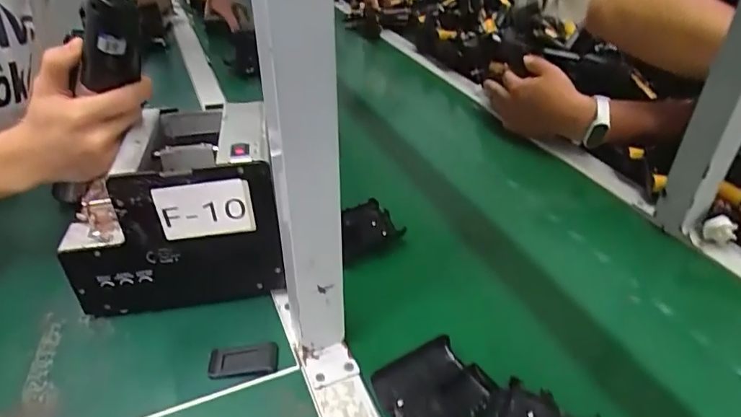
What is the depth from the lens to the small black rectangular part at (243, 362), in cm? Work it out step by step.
Opposite edges: (208, 366), (277, 357)
Actual size across the view ≈ 5.9 cm
Size in the image = √((277 - 208)² + (366 - 357)²) = 70 px
Focal length ≈ 500 px
Depth = focal length × actual size / size in the image = 500 × 5.9 / 70 = 42.1 cm
